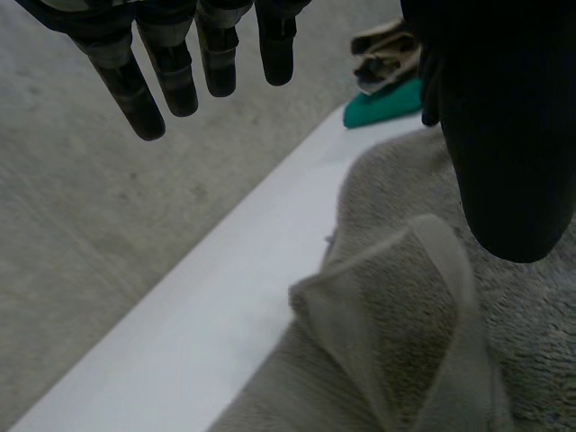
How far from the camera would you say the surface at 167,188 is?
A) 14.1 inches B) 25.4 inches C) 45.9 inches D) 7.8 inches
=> B
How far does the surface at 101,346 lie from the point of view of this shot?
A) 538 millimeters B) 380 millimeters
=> A
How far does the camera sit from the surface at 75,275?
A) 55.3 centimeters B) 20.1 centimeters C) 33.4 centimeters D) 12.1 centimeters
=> A
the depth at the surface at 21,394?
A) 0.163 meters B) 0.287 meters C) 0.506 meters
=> C
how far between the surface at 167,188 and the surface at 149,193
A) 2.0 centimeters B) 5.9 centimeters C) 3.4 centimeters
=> C
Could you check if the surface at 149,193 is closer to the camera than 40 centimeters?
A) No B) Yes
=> A
